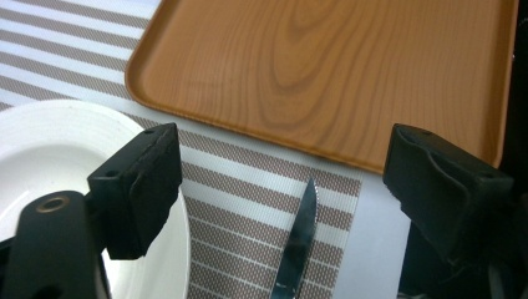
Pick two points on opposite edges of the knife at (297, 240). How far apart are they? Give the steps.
True span ≈ 1.5 cm
Opposite edges: (289, 238), (313, 245)
Span in pixels = √((313 - 289)² + (245 - 238)²) = 25 px
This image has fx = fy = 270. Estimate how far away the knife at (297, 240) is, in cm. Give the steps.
Depth = focal length · true span / span in pixels = 270 · 1.5 / 25 = 16.2 cm
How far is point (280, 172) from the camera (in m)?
0.19
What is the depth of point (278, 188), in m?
0.18
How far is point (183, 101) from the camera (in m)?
0.21
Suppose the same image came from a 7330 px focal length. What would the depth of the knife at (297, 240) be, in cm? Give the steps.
Depth = focal length · true span / span in pixels = 7330 · 1.5 / 25 = 439.8 cm
